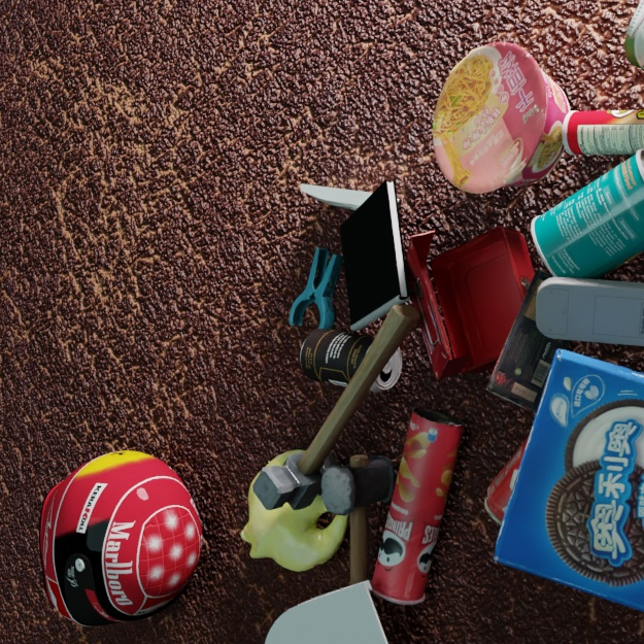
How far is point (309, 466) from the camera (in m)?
1.150
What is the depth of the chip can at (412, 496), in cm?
117.9
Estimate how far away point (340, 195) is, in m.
1.277
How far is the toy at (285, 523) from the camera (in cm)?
130.2
